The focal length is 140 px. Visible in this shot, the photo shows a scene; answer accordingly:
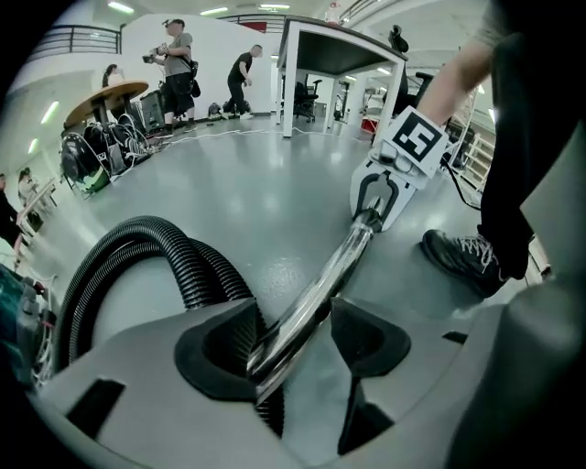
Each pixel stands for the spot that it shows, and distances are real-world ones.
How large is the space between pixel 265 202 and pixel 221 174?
9.18 inches

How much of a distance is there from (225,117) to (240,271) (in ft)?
12.395

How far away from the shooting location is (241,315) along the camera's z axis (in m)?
0.067

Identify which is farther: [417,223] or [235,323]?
[417,223]

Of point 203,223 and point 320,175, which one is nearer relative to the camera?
point 203,223

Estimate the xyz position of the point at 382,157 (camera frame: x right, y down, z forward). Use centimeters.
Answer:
(13.5, -11.2, 17.2)

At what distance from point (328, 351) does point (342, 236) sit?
7.36 inches

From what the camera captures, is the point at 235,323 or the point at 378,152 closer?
the point at 235,323

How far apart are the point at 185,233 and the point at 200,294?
0.189 m

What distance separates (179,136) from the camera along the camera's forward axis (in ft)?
3.851

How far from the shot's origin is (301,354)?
0.126m

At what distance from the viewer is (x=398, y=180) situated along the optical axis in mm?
181

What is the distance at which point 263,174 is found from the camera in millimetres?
412

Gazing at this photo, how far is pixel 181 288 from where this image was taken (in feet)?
0.354

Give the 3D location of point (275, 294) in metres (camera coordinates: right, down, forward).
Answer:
(-0.023, 0.085, 0.176)

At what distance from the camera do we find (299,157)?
0.549m

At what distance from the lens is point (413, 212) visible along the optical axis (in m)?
0.333

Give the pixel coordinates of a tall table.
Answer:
(339, 41)
